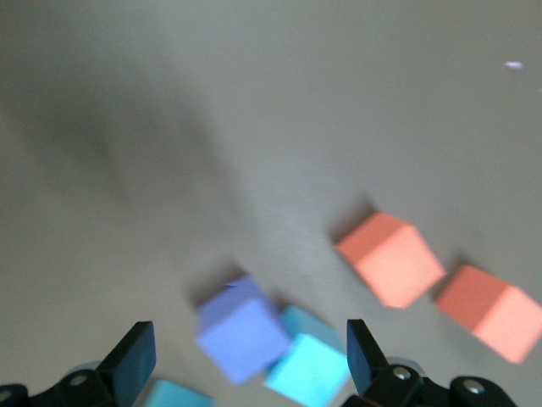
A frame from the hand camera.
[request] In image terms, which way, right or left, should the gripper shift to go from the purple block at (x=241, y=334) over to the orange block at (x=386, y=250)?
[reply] right
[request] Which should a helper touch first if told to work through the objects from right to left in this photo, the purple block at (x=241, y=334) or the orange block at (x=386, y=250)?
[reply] the orange block
